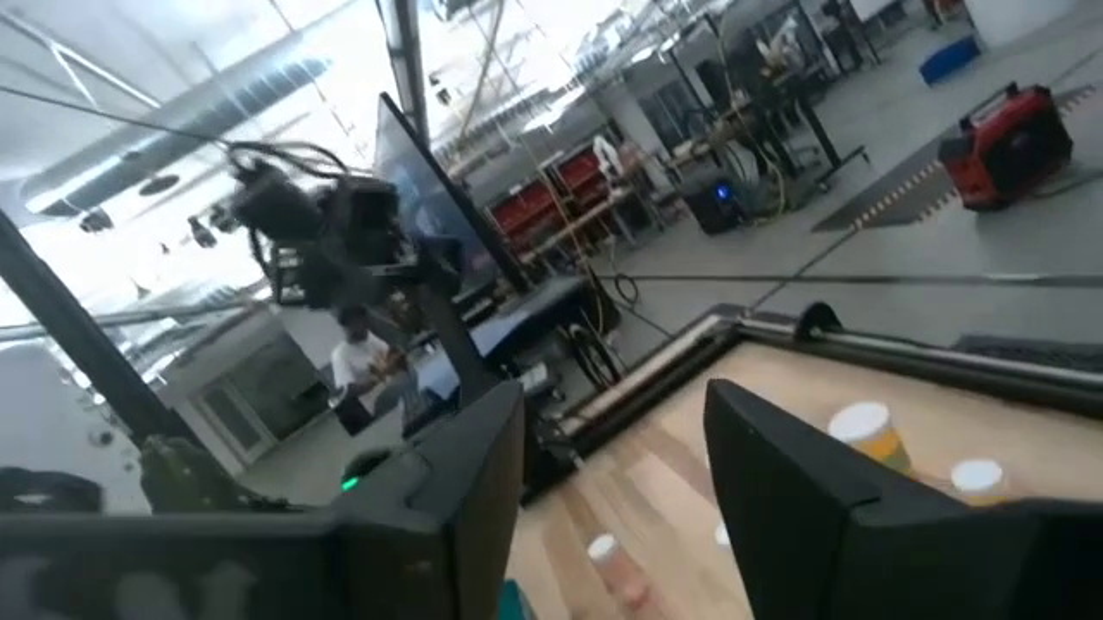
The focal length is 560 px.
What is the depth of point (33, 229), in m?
3.858
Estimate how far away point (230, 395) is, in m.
4.969
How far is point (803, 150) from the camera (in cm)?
552.0
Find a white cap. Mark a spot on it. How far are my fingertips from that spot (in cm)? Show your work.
Where the fingertips would meet: at (612, 412), depth ≈ 10.9 cm
White cap: at (855, 424), depth ≈ 43.2 cm
Ahead = object depth − fingertip depth = 43.2 − 10.9 = 32.3 cm
Right of the fingertips ≈ 22.0 cm
Down from the fingertips ≈ 6.5 cm
Distance = √(ahead² + right² + down²) = √(32.3² + 22.0² + 6.5²) = 39.6 cm
